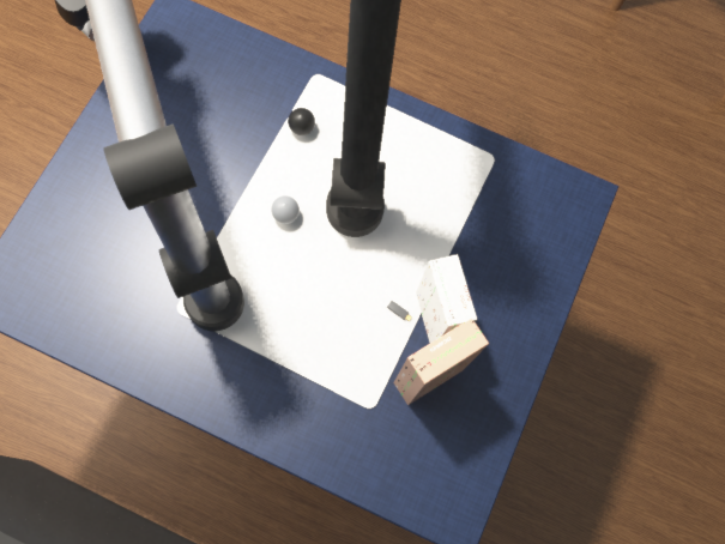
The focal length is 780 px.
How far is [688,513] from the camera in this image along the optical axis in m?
1.71

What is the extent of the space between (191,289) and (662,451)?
1.25 m

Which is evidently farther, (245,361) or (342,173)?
(245,361)

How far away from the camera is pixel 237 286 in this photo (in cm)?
111.2

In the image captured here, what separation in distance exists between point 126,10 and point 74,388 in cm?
110.0

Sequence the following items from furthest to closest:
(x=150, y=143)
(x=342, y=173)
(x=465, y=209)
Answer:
(x=465, y=209) > (x=342, y=173) > (x=150, y=143)

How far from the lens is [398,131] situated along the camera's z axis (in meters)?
1.24

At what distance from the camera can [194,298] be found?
1038 millimetres

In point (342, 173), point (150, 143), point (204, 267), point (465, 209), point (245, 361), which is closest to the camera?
point (150, 143)

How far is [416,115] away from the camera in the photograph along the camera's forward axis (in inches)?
49.17

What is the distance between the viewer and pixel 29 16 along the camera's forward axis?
2.00 meters

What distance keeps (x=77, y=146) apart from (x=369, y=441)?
2.068ft

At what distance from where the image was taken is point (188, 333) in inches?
44.38

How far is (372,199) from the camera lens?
1071 millimetres

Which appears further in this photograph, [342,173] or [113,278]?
[113,278]

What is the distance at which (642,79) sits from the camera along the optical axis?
203.0 centimetres

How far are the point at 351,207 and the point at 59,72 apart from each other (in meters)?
1.19

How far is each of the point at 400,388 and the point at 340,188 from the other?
289mm

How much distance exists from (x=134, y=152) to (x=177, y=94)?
21.08 inches

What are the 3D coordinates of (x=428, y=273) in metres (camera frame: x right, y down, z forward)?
(0.087, 0.002, 1.037)

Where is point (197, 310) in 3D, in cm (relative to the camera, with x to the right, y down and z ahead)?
(-23.2, 5.5, 109.9)

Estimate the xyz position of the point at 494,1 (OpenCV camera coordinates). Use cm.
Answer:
(34.9, -71.5, 207.7)

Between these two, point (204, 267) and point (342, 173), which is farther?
point (342, 173)
